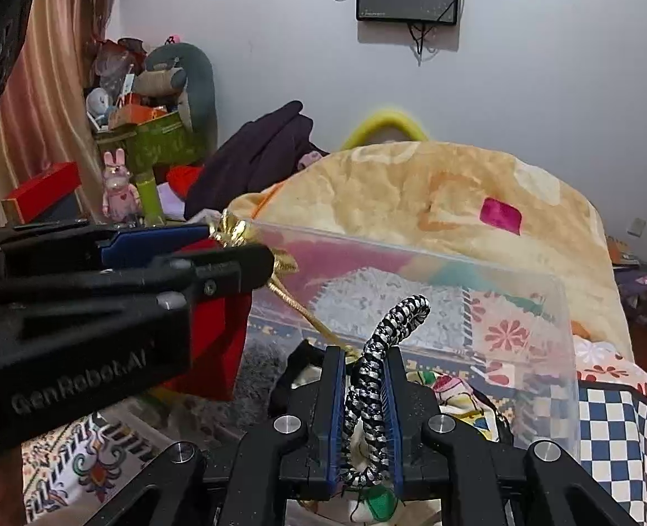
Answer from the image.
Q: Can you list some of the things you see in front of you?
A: Clear plastic bin, braided cord, blanket, dark cloth, plush toy, curtain
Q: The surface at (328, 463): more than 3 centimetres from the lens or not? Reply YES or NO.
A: YES.
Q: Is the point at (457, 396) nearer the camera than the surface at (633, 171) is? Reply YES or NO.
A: YES.
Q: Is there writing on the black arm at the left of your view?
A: Yes, it reads GenRobot.AI
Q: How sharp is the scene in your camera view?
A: Fairly clear, slightly soft
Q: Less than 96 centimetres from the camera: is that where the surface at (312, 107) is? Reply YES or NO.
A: NO.
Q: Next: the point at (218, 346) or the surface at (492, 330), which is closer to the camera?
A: The point at (218, 346).
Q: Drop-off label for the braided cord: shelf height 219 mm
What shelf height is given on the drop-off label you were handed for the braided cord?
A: 219 mm
